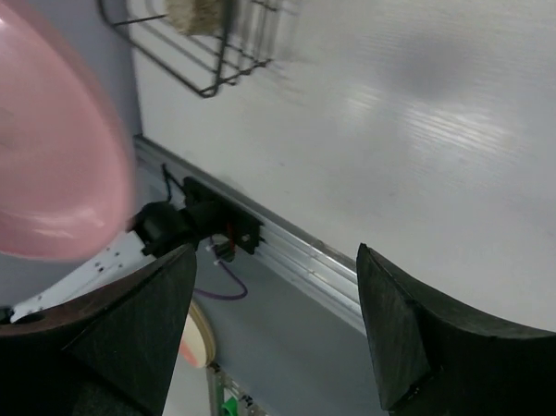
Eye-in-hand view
What distance separates the spot at pixel 548,272 from the camera?
A: 0.308 metres
B: 0.637 metres
A
what depth is the spot at pixel 249,338 at
A: 0.743 metres
B: 1.207 metres
A
Determine whether the spot at pixel 199,27 is located at a distance greater than 0.2 metres from the camera.
A: Yes
B: No
A
Depth comparison between the spot at pixel 428,409 and the spot at pixel 156,411: which is farther?
A: the spot at pixel 156,411
B: the spot at pixel 428,409
A
